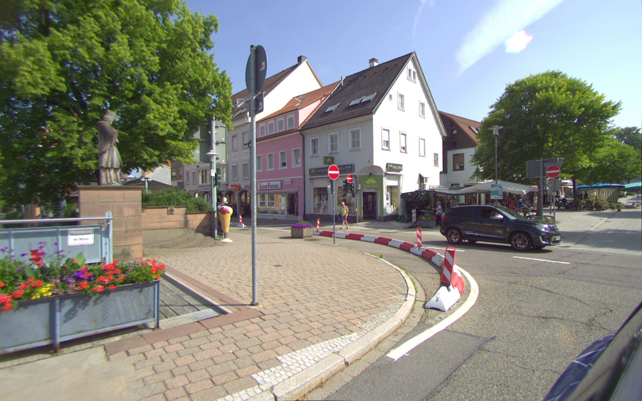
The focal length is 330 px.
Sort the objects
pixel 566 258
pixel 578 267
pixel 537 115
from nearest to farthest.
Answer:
pixel 578 267 < pixel 566 258 < pixel 537 115

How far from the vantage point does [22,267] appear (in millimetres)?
5936

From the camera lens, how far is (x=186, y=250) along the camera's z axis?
937 cm

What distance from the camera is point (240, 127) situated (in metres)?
37.2

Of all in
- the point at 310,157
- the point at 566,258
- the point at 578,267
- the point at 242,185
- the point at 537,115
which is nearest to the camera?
the point at 578,267

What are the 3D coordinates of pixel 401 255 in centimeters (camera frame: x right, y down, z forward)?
(266, 177, 1044)

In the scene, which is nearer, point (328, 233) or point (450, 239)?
point (450, 239)

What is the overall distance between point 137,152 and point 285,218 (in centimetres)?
1858

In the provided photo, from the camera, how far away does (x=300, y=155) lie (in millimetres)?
29428

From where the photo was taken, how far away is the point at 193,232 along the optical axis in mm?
13063

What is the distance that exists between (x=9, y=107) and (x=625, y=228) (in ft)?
104

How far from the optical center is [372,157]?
23.5 metres

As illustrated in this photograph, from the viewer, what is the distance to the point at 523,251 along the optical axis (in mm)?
11147

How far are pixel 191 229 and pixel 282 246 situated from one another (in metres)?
4.85

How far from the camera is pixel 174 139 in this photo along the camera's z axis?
48.1ft

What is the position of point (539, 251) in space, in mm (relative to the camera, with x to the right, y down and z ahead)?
(7480, 1760, 11138)

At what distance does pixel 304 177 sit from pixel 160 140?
13.9 metres

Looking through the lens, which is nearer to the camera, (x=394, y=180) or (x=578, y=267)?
(x=578, y=267)

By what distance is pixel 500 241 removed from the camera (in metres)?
12.2

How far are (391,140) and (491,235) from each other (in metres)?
13.6

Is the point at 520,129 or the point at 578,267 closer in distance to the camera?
the point at 578,267

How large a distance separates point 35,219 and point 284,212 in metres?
25.5

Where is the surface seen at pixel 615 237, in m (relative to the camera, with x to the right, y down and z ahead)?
(13.49, 1.78, 14.99)
